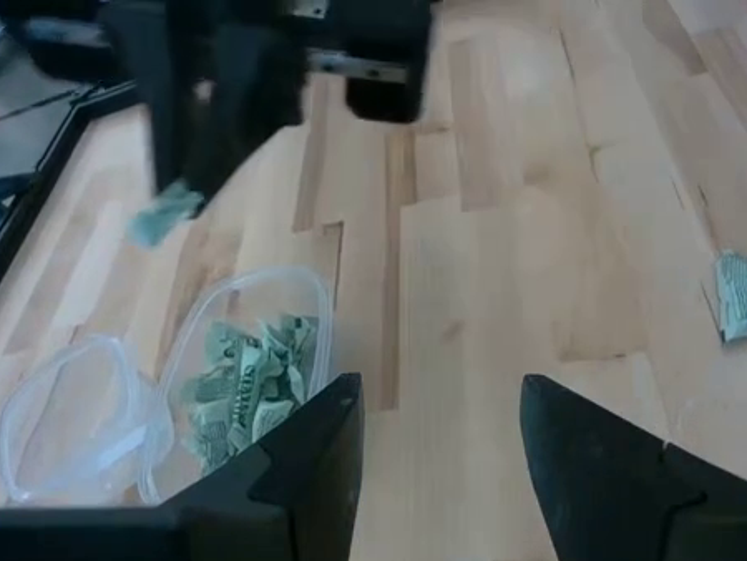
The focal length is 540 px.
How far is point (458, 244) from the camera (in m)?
0.347
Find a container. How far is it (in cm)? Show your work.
Position in the image: (78, 414)
Edge pixels: (7, 490), (148, 380)
Apparent size = sqrt((148 - 7)^2 + (490 - 380)^2) = 179 px
Physical size: about 11.6 cm
Depth = focal length * physical size / apparent size = 540 * 11.6 / 179 = 35.0 cm
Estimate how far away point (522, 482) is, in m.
0.252
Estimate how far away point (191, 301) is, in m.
0.403
